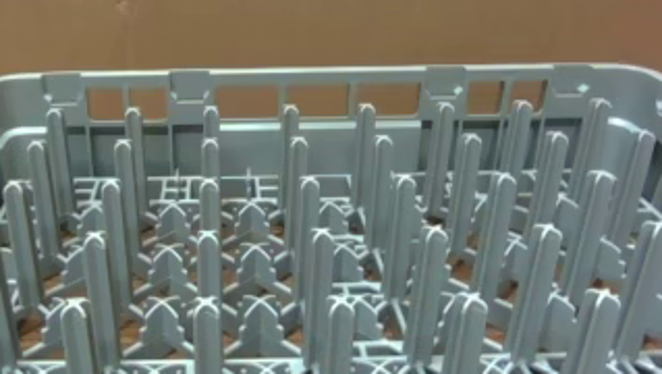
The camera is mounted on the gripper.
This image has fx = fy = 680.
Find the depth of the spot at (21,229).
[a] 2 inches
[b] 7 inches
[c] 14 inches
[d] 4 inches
[c] 14 inches
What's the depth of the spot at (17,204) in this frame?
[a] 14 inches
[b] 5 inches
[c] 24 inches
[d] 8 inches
[a] 14 inches
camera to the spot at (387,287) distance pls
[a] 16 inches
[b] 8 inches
[a] 16 inches
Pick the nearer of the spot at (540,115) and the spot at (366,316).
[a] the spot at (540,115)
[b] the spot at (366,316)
[b] the spot at (366,316)
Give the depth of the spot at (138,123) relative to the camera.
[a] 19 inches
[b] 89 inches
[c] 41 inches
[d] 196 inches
[a] 19 inches
